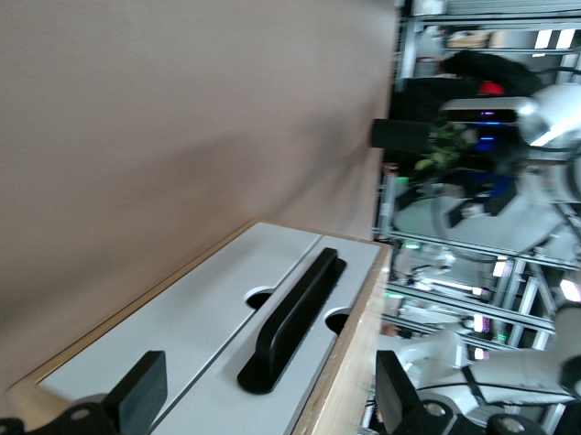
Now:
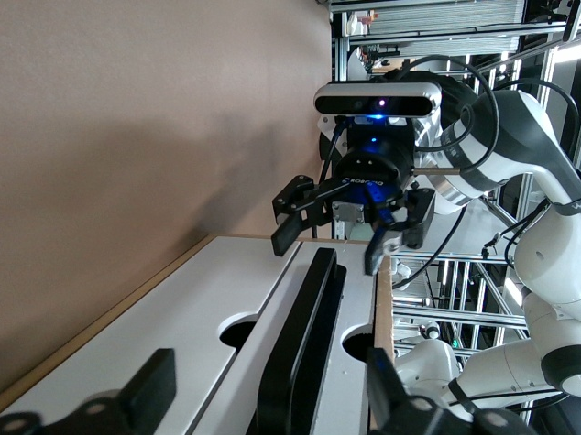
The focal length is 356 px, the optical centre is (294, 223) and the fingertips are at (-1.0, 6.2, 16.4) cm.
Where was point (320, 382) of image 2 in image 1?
[300, 339]
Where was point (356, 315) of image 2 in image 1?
[342, 300]
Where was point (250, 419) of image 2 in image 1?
[253, 354]
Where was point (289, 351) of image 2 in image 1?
[280, 316]
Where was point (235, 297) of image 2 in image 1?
[261, 273]
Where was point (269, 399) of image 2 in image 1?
[263, 344]
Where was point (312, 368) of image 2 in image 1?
[297, 330]
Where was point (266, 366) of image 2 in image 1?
[264, 324]
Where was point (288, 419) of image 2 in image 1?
[271, 356]
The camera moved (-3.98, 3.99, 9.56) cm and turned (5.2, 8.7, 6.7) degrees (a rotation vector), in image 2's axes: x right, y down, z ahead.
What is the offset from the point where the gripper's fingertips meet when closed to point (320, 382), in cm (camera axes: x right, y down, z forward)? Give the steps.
Match in image 1: (300, 339)
Lens distortion: small
Without the rotation = (300, 339) rotated by (-5.2, -8.7, -6.7) degrees = (261, 378)
Parallax in x = 261 - 320 = -59 px
Pixels from centre = 261 - 294 = -33 px
Depth = (focal length * move right - pixels from centre * move ahead) / parallax = (356 * (-3.98) - (-33) * 9.56) / (-59) = (-1416.88 - (-315.48)) / (-59) = -1101.4 / (-59) = 18.7 cm
Right of the camera = (x - centre x) * depth / focal length = (320 - 294) * 18.7 / 356 = 1.4 cm
Down from the camera = (y - centre y) * depth / focal length = (382 - 223) * 18.7 / 356 = 8.4 cm
Offset = (right, down, depth) - fingertips = (1.4, 8.4, 18.7) - (-1.0, 6.2, 16.4) = (2.4, 2.2, 2.3) cm
Between the fingers? no
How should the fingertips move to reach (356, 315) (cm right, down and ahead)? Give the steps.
Match in image 1: (342, 300)
Lens distortion: small
Without the rotation = (342, 300) rotated by (-5.2, -8.7, -6.7) degrees = (299, 330)
Parallax in x = 299 - 356 = -57 px
Pixels from centre = 299 - 294 = 5 px
Depth = (focal length * move right - pixels from centre * move ahead) / parallax = (356 * (-3.98) - 5 * 9.56) / (-57) = (-1416.88 - 47.8) / (-57) = -1464.68 / (-57) = 25.7 cm
Right of the camera = (x - centre x) * depth / focal length = (356 - 294) * 25.7 / 356 = 4.5 cm
Down from the camera = (y - centre y) * depth / focal length = (315 - 223) * 25.7 / 356 = 6.6 cm
Offset = (right, down, depth) - fingertips = (4.5, 6.6, 25.7) - (-1.0, 6.2, 16.4) = (5.5, 0.4, 9.3) cm
Between the fingers? no
